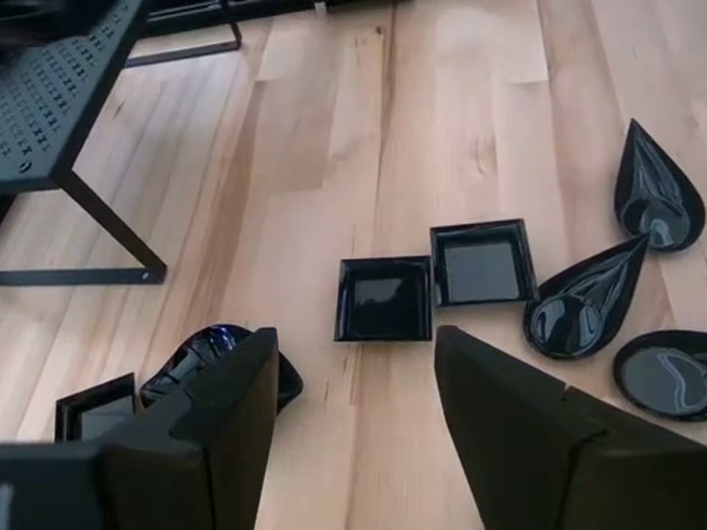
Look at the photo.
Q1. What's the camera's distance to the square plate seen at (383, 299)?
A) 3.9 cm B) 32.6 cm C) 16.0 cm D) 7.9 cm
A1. B) 32.6 cm

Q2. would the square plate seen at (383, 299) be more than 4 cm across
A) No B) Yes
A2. B) Yes

